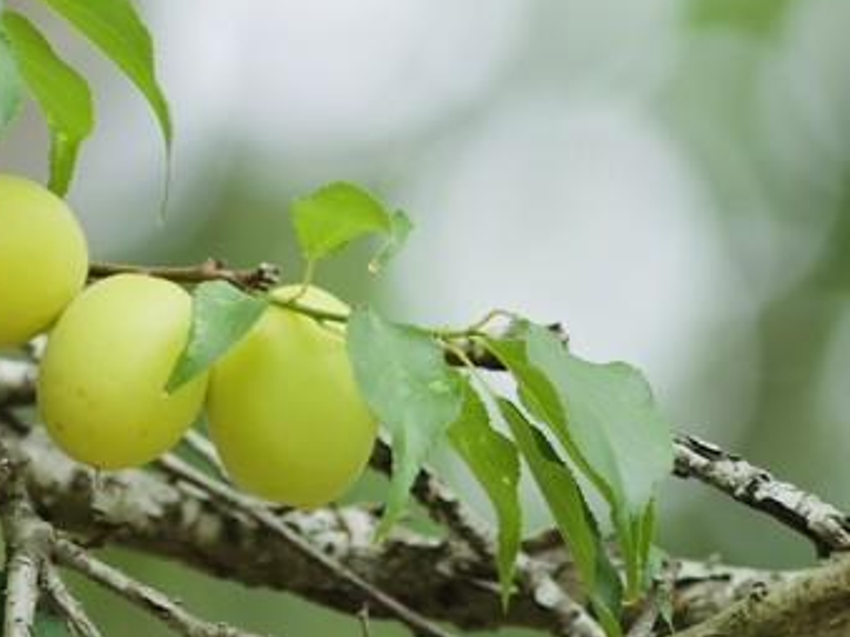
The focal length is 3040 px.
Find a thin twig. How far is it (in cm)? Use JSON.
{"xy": [334, 565], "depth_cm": 63.6}
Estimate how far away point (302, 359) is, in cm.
53.5
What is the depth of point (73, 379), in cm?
54.1
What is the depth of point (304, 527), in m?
0.66
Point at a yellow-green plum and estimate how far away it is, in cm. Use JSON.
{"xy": [292, 407], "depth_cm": 53.4}
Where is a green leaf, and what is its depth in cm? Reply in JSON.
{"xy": [598, 430], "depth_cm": 50.2}
